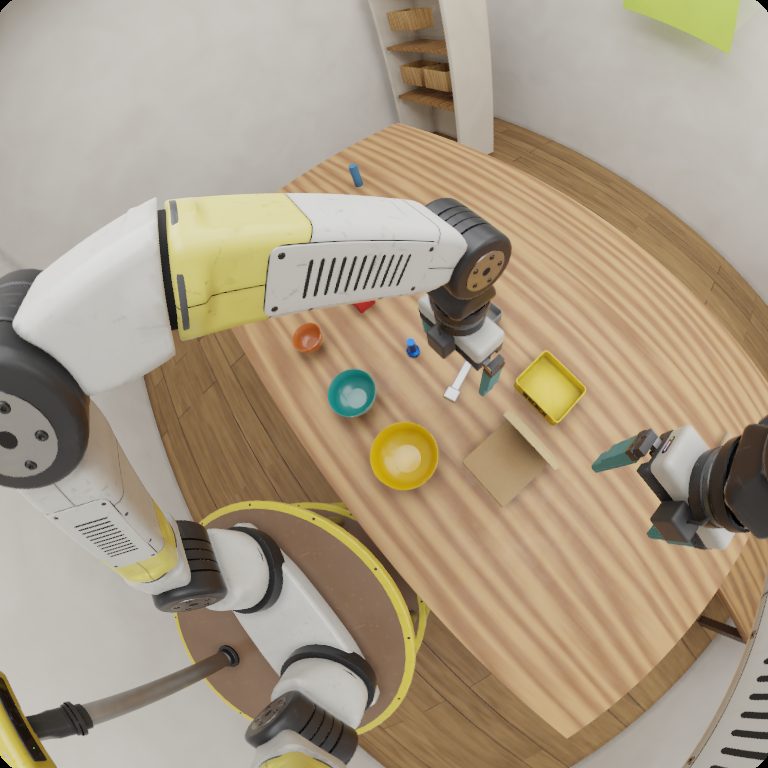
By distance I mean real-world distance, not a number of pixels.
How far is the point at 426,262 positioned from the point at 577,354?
616 millimetres

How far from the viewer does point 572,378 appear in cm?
62.1

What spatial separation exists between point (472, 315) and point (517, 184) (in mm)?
901

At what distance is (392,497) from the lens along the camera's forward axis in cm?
64.7

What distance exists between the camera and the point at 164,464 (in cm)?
165.7

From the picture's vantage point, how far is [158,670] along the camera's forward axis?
63.2cm

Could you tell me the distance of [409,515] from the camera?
2.054 ft

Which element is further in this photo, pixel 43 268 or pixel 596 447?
pixel 43 268

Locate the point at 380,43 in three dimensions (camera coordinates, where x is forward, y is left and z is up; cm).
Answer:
(138.7, 2.5, 245.2)

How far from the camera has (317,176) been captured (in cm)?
111.5

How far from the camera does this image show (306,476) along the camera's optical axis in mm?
1508

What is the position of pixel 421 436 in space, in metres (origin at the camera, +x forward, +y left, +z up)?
(0.656, -0.077, -0.108)

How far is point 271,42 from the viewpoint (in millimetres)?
1128

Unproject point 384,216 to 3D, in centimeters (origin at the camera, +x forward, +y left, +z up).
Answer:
(18.3, 0.0, 10.4)

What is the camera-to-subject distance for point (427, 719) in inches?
37.05

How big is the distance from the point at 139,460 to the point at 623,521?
7.059ft

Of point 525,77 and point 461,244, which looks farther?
point 525,77

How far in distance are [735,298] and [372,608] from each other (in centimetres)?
282.2

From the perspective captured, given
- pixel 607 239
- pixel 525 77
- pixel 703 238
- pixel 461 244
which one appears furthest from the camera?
pixel 525 77

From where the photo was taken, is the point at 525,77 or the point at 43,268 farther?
the point at 525,77

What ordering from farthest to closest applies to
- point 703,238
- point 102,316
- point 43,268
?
1. point 703,238
2. point 43,268
3. point 102,316

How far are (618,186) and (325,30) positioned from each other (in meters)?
2.478

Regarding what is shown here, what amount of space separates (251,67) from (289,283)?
2.371 meters
